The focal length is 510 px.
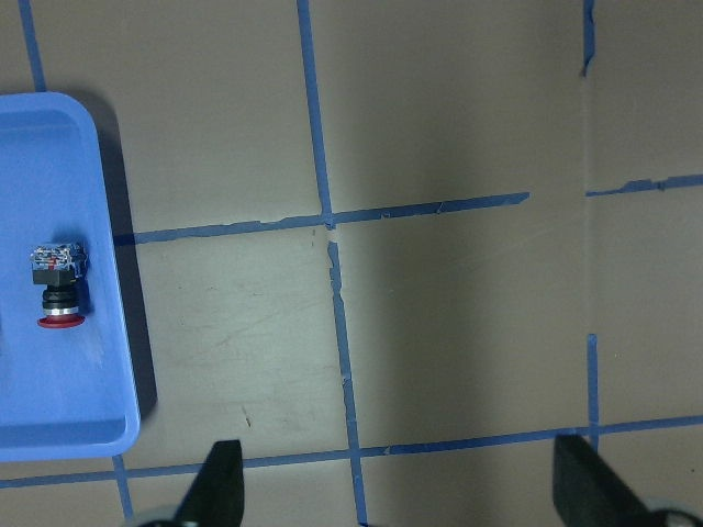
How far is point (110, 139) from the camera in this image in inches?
17.78

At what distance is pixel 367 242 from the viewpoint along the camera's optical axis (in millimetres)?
470

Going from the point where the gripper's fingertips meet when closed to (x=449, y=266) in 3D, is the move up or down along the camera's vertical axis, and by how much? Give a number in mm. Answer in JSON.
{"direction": "up", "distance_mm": 55}

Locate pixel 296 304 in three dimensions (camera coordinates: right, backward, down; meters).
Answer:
(-0.057, -0.481, 0.040)

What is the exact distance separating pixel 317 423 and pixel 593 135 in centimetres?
37.4

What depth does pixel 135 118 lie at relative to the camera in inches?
17.63

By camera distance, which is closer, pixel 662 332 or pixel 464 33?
pixel 464 33

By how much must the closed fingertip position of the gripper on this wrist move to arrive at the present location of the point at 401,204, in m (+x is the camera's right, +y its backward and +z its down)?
(0.029, -0.303, -0.111)

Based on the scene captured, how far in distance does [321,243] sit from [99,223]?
19.6cm

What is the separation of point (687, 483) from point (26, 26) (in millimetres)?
764

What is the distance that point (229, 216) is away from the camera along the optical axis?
0.465 m

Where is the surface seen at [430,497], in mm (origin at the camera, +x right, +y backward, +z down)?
(76, -521, 242)

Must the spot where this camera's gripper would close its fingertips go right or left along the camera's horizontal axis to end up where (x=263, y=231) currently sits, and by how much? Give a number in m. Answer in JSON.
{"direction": "left", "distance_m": 0.098}

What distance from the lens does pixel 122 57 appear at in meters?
0.438

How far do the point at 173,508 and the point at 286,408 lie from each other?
164 mm

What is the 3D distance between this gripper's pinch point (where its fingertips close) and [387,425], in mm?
360

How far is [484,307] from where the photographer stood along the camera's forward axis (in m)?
0.482

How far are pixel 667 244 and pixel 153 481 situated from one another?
0.554m

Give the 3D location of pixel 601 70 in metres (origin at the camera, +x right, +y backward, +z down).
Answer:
(0.214, -0.442, -0.167)

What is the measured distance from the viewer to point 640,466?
51.8cm

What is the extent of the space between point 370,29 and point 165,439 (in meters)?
0.435

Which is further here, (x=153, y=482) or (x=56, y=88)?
(x=153, y=482)

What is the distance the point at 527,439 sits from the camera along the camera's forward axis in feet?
1.671

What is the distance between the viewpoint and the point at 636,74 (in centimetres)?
44.3

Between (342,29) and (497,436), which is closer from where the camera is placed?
(342,29)
